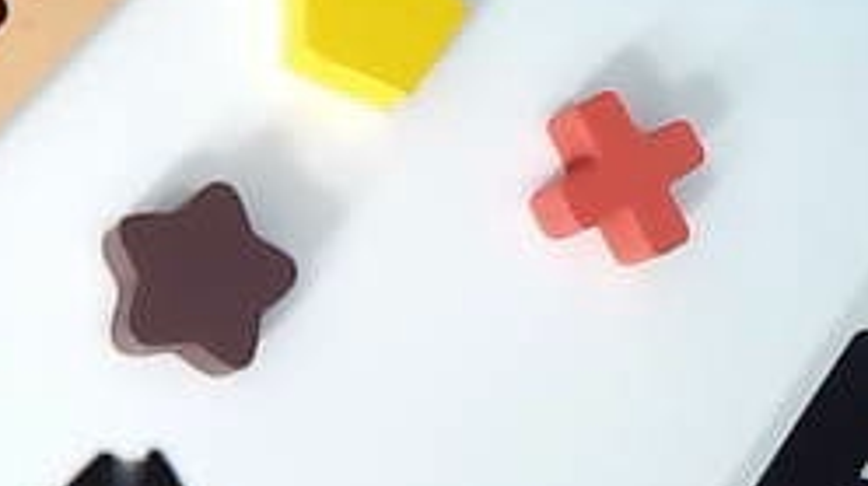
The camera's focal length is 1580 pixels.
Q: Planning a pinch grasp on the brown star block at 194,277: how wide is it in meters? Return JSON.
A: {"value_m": 0.032}
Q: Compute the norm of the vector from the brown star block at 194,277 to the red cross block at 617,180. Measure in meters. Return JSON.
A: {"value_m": 0.088}
